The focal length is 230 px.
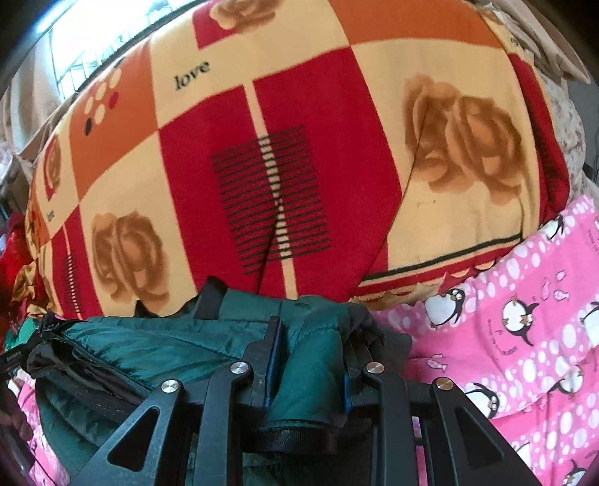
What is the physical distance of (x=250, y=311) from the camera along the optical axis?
0.225 m

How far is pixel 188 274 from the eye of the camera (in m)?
0.269

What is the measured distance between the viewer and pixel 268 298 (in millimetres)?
234

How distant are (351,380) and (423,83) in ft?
0.992

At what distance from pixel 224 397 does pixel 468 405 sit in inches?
3.21

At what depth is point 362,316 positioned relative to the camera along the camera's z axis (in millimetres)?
119

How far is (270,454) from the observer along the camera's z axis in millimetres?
64

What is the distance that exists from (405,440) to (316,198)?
22.2cm

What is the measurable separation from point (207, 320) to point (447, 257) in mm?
271

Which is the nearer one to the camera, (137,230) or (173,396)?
(173,396)

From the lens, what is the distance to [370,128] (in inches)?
8.02

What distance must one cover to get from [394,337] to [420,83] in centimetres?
27.8

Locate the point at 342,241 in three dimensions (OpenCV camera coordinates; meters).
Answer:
(0.042, -0.024, 0.238)

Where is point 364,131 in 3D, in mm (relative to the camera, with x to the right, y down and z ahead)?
(65, -138, 206)

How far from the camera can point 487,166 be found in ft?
0.649

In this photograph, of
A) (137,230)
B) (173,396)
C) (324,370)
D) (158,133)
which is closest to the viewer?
(173,396)

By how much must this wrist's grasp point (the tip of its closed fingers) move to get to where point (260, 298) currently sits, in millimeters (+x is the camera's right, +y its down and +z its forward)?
(-44, -2, 108)

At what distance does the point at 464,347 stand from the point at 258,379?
0.222 meters

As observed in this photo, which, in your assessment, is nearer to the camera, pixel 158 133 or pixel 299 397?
pixel 299 397

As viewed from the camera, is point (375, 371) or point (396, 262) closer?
point (375, 371)

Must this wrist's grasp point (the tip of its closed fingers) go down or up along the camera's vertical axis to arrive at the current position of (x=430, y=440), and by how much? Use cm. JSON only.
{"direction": "down", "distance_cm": 2.3}

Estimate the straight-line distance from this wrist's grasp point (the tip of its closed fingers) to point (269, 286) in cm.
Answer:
13.4

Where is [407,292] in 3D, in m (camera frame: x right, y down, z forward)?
(0.118, 0.031, 0.237)

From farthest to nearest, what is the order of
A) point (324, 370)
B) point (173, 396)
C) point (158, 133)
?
1. point (158, 133)
2. point (324, 370)
3. point (173, 396)

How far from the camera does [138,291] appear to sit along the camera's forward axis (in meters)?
0.288

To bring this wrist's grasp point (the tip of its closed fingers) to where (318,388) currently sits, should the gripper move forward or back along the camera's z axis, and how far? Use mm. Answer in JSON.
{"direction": "back", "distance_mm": 54}

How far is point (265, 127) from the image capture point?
0.713 ft
